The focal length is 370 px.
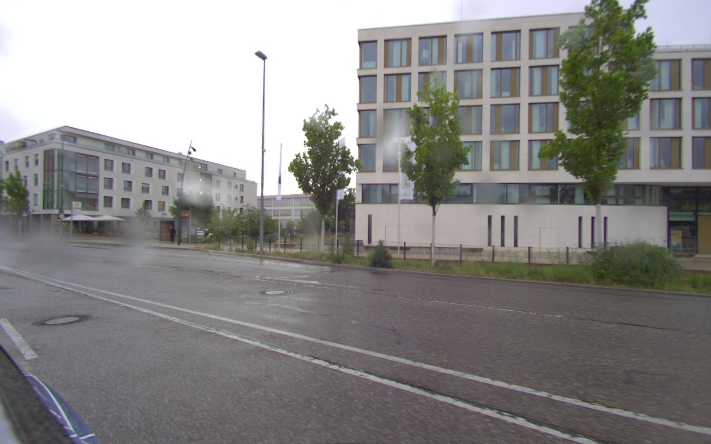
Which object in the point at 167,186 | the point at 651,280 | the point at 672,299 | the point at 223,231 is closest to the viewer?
the point at 672,299

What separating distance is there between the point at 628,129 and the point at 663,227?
3215 centimetres

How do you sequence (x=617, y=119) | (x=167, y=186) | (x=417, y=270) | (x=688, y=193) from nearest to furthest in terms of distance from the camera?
(x=617, y=119), (x=417, y=270), (x=688, y=193), (x=167, y=186)

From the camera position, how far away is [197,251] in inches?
927

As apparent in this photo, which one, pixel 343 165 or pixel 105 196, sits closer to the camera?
pixel 343 165

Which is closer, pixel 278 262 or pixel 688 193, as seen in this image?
pixel 278 262

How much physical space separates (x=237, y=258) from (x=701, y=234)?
1597 inches

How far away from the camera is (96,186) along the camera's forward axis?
60181mm

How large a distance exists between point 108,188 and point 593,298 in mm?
70675

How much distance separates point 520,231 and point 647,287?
26565mm

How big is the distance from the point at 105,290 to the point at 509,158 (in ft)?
108

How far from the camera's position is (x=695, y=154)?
102ft

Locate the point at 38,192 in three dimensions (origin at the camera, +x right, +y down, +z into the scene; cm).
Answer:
(-4775, -420, 5665)

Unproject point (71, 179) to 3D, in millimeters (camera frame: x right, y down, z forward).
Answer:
(-44302, -6390, 58832)

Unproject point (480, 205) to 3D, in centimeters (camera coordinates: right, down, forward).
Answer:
(1188, -138, 3376)

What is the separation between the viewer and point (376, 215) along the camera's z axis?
116 feet

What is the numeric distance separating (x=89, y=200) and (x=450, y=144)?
67.3 meters

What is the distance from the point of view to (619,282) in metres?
8.87

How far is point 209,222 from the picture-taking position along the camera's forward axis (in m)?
44.6

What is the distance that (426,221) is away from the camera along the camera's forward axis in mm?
34402

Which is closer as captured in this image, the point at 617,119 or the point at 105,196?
the point at 617,119

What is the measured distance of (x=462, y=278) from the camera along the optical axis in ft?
33.4

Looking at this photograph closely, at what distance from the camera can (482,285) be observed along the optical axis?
31.3 feet
